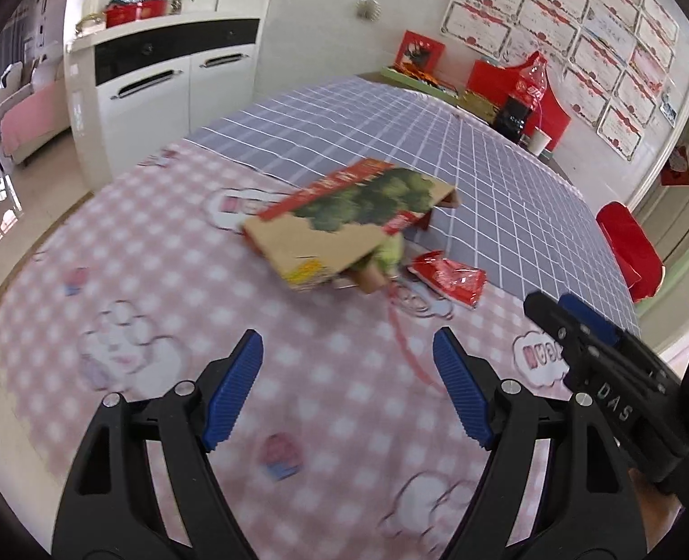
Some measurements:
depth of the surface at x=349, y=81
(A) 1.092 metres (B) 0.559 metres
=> B
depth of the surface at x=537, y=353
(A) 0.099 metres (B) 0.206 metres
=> B
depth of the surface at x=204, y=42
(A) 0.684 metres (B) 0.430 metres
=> A
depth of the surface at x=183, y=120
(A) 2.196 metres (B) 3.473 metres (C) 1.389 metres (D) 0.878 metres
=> D
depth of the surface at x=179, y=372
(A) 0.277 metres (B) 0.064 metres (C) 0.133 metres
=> C
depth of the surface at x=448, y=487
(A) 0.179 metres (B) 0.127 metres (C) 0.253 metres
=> B
